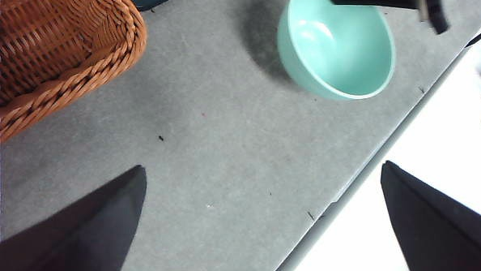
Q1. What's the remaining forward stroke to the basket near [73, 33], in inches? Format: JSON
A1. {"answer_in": 7.9}

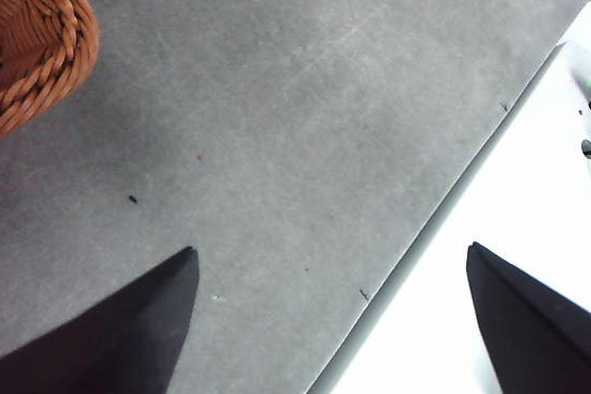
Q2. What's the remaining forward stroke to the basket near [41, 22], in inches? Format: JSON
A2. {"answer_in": 4.6}

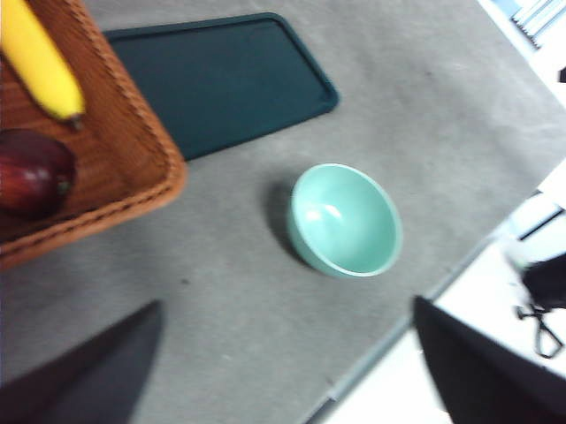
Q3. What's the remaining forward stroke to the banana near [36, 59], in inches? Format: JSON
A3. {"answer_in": 9.5}

